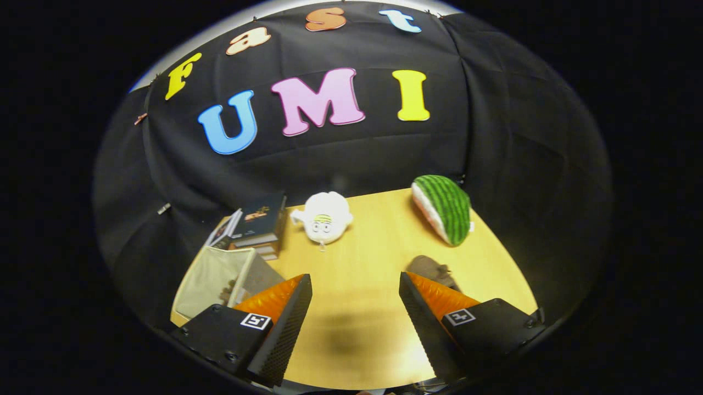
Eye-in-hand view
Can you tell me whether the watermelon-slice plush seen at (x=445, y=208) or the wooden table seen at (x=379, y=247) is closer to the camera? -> The watermelon-slice plush sits closer.
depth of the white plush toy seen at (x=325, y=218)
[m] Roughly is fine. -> Maybe 0.52 m.
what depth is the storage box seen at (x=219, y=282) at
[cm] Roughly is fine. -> Roughly 36 cm from the viewpoint.
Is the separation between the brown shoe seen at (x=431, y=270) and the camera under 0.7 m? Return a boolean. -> True
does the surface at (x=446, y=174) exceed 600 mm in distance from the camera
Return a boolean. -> True
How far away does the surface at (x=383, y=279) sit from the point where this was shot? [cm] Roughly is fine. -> I'd say 40 cm.
